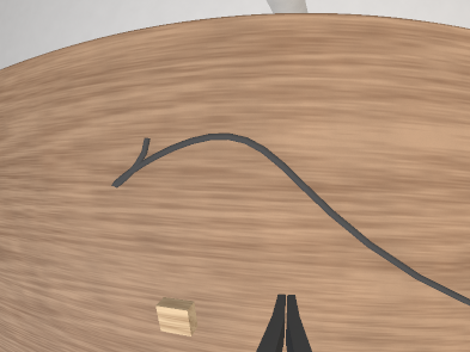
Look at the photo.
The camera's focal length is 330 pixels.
With respect to the fingers, the block is located on the left.
To center point <238, 332> on the tool axis, the gripper moves 5 centimeters to the left and 11 centimeters down.
Before approaching point <231, 129>, the arm must first move 5 centimeters to the left and 8 centimeters up.
The forward distance from the fingertips along the gripper's axis to the block is 9 centimeters.
Only counting the approach direction, point <231, 129> is forward of the fingertip plane by 12 centimeters.
